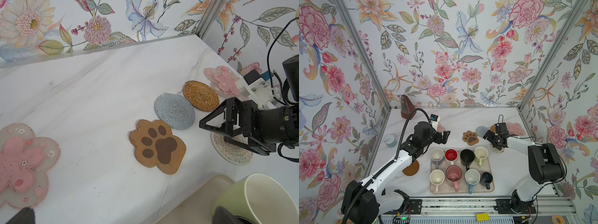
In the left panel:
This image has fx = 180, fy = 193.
Estimate depth: the pink flower coaster seen at (9, 167). Answer in inches.
Answer:
12.3
Could you work out how far sideways the hand must move to line up with the pink flower coaster seen at (9, 167), in inches? Count right as positive.
Answer:
-7.5
